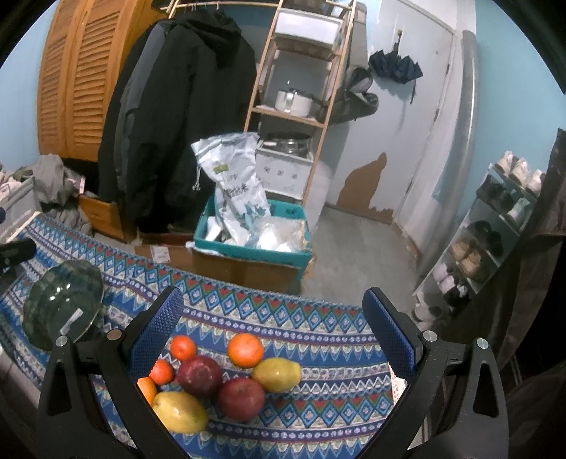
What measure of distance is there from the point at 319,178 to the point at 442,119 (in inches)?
47.11

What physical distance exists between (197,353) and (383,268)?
1252 mm

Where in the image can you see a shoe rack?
[495,230]

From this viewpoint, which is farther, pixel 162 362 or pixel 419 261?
pixel 419 261

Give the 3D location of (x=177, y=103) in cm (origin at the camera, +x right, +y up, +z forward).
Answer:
(-28.8, 37.3, 52.8)

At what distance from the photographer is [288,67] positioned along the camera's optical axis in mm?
826

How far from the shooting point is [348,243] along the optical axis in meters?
1.389

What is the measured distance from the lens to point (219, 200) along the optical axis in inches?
25.08

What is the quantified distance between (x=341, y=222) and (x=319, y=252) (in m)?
0.466

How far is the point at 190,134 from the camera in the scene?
595mm

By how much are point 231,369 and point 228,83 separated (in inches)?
33.49

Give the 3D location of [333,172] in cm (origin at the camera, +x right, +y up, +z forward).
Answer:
(32.3, 30.2, 112.3)

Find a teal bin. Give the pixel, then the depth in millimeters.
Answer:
[248,252], 604 millimeters

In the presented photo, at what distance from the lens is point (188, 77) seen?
20.34 inches

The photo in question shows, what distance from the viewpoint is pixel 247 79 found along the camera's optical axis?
754 millimetres

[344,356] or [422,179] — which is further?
[422,179]

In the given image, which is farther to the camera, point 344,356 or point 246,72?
point 246,72

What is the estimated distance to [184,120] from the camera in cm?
57.4

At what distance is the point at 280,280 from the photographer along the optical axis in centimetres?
68.7
